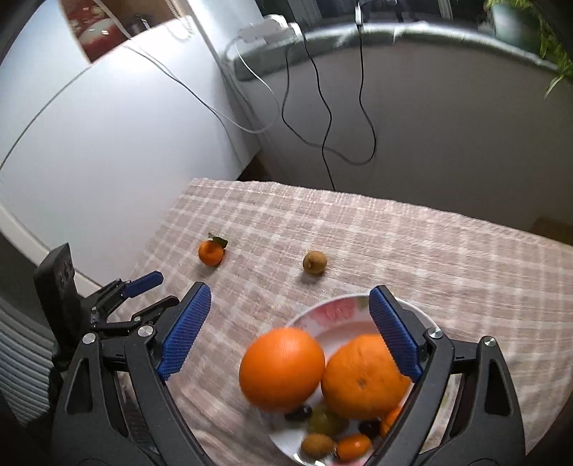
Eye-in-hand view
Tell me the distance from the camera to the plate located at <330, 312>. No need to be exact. Approximately 20cm
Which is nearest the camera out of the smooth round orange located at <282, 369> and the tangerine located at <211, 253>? The smooth round orange
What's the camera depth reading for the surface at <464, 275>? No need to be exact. Approximately 18cm
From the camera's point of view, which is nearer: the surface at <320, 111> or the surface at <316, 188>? The surface at <320, 111>
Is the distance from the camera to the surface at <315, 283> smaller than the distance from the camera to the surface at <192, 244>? Yes
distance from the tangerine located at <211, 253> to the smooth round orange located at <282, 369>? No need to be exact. Approximately 21cm
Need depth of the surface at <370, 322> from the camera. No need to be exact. Approximately 19cm
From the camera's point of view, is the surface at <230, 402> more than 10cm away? Yes
